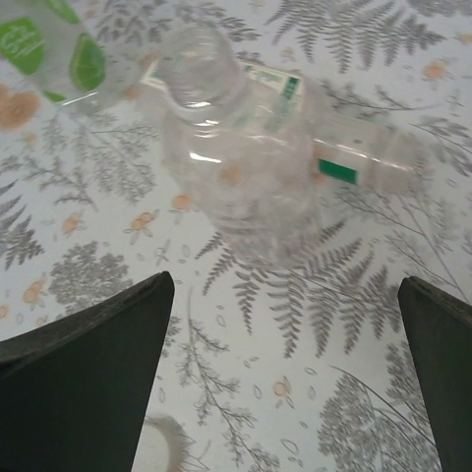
lateral correction for the bottle at column 41, row 34 (inches) = left by 7.0
fingertips to the bottle at column 41, row 34 along approach axis (inches) = 8.1
